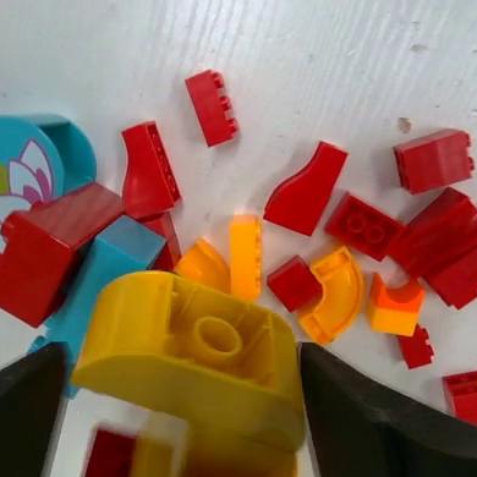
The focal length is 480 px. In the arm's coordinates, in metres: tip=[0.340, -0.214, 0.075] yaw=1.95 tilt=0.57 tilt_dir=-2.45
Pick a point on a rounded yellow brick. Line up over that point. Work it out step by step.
Rounded yellow brick: pixel (195, 355)
Where the gripper would land: (179, 352)
Gap right in the picture ≈ 0.011 m
Gap up in the picture ≈ 0.014 m
Picture right, in the arm's axes = (cos(yaw), sin(yaw)) = (cos(1.95), sin(1.95)) = (-0.370, 0.929)
Picture up, in the arm's axes = (-sin(yaw), cos(yaw)) = (-0.929, -0.370)
Move = gap right * picture right + gap up * picture up = 0.011 * (-0.370, 0.929) + 0.014 * (-0.929, -0.370) = (-0.017, 0.005) m
New position = tip + move = (0.340, -0.214) + (-0.017, 0.005) = (0.323, -0.209) m
Distance to move = sqrt((-0.017)^2 + 0.005^2) = 0.018 m
Lined up before moving (within 0.02 m)? 0.018 < 0.02, so yes
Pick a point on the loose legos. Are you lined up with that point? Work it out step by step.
Loose legos: pixel (414, 232)
Where the gripper would land: (179, 352)
Gap right in the picture ≈ 0.076 m
Gap up in the picture ≈ 0.030 m
Picture right, in the arm's axes = (cos(yaw), sin(yaw)) = (cos(1.95), sin(1.95)) = (-0.370, 0.929)
Picture up, in the arm's axes = (-sin(yaw), cos(yaw)) = (-0.929, -0.370)
Move = gap right * picture right + gap up * picture up = 0.076 * (-0.370, 0.929) + 0.030 * (-0.929, -0.370) = (-0.056, 0.060) m
New position = tip + move = (0.340, -0.214) + (-0.056, 0.060) = (0.284, -0.154) m
Distance to move = sqrt((-0.056)^2 + 0.060^2) = 0.082 m
Lined up (within 0.02 m)? 0.082 >= 0.02, so no
